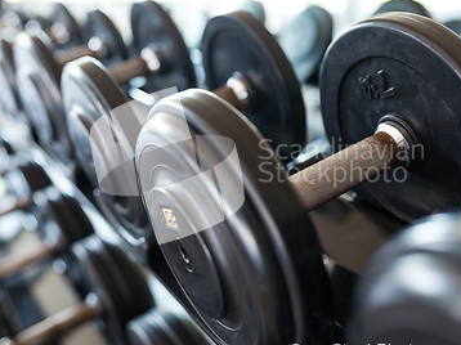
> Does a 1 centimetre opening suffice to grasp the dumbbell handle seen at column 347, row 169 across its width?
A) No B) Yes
A
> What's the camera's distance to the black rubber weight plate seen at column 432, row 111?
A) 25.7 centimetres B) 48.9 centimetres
B
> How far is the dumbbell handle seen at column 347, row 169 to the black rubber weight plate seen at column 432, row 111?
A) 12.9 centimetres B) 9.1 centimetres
B
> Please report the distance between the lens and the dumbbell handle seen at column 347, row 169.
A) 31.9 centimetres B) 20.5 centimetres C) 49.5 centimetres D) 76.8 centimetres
C
